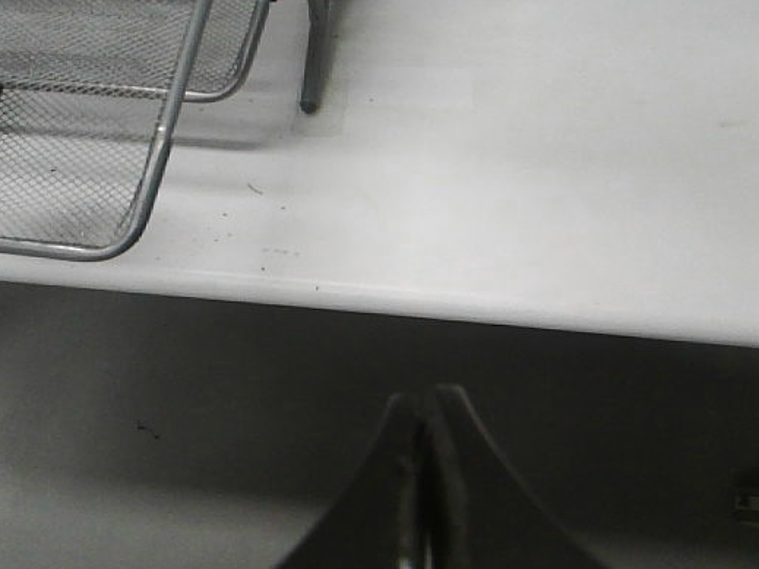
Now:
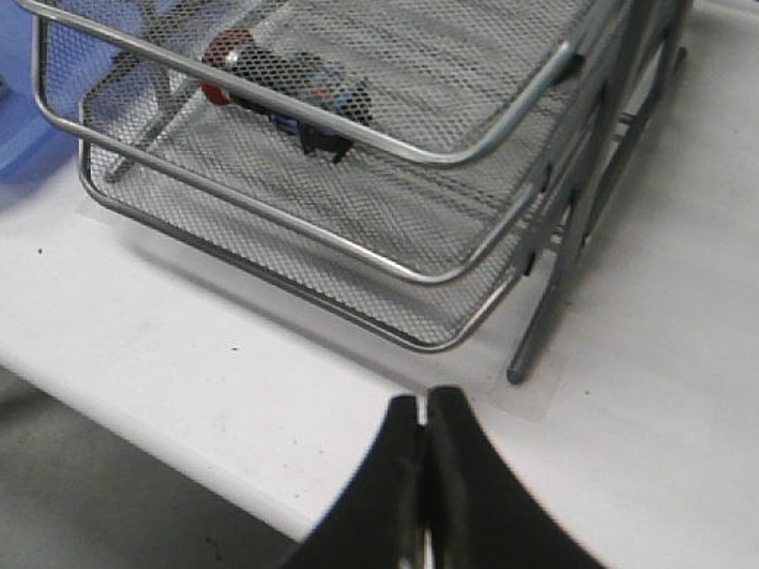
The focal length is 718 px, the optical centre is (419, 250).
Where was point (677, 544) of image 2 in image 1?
[467, 180]
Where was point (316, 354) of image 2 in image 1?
[131, 151]
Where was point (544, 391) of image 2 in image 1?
[336, 111]
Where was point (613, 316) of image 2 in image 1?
[374, 34]
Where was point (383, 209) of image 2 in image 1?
[143, 10]
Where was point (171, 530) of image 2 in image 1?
[100, 434]
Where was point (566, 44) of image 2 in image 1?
out of view
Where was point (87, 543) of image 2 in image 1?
[24, 478]
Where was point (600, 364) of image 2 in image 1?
[375, 75]
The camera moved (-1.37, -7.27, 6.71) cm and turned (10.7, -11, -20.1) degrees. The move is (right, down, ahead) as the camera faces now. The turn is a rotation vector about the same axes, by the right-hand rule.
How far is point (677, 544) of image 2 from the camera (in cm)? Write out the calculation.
In image 1: (467, 180)
Lens distortion: small
Corrected for the turn = (467, 180) rotated by (-10.7, 11, 20.1) degrees = (605, 358)
Parallax in y = 358 - 544 = -186 px
Pixels from centre = 358 - 250 = 108 px
Depth = (focal length * move down - pixels from centre * move ahead) / parallax = (718 * (-7.27) - 108 * 6.71) / (-186) = (-5219.86 - 724.68) / (-186) = -5944.54 / (-186) = 32.0 cm
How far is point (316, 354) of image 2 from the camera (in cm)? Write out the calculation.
In image 1: (131, 151)
Lens distortion: small
Corrected for the turn = (131, 151) rotated by (-10.7, 11, 20.1) degrees = (307, 222)
Parallax in y = 222 - 354 = -132 px
Pixels from centre = 222 - 250 = -28 px
Depth = (focal length * move down - pixels from centre * move ahead) / parallax = (718 * (-7.27) - (-28) * 6.71) / (-132) = (-5219.86 - (-187.88)) / (-132) = -5031.98 / (-132) = 38.1 cm
